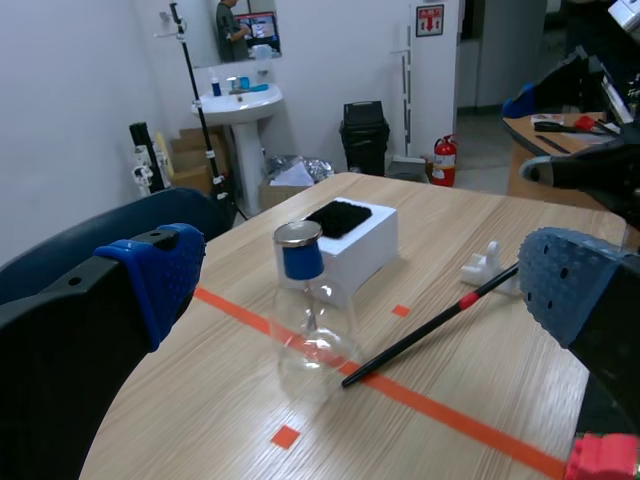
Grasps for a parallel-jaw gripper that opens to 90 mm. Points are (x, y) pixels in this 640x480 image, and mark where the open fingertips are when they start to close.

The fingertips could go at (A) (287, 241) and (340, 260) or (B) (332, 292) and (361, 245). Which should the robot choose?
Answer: A

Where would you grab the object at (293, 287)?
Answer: [[272, 271], [332, 249]]

